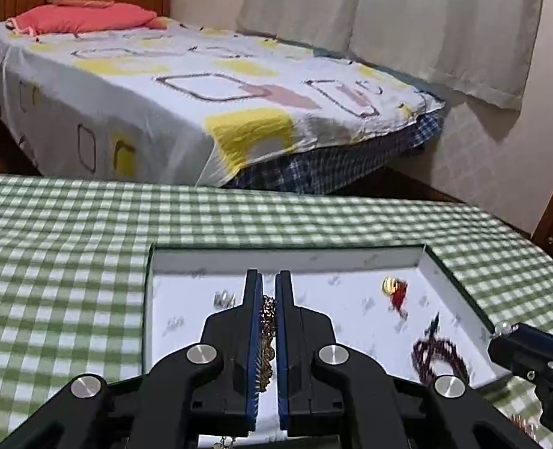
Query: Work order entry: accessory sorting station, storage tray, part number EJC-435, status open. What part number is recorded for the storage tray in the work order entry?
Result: EJC-435
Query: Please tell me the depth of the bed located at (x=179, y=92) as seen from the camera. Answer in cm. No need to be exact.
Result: around 70cm
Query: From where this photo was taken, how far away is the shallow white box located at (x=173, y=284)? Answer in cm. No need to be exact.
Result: around 36cm
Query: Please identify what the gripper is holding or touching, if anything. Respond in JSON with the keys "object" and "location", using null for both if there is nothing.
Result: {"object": "thin gold-coloured chain-like item", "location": "between the gripper fingers"}
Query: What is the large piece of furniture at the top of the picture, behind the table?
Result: A bed
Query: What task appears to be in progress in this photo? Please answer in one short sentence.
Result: The gripper appears to be picking up or placing small jewellery-like items in a shallow white container.
